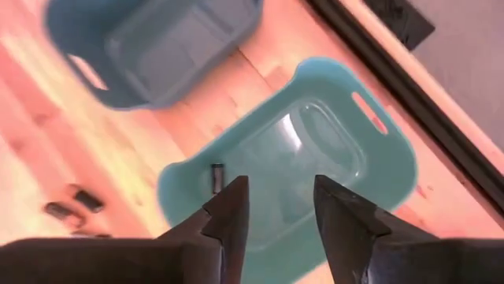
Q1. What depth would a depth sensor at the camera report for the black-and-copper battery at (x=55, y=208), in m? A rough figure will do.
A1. Somewhere near 0.31 metres.

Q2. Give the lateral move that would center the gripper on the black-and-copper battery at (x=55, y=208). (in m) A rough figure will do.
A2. 0.25 metres left.

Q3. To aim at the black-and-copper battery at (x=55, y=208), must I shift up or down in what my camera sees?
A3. In the picture, down.

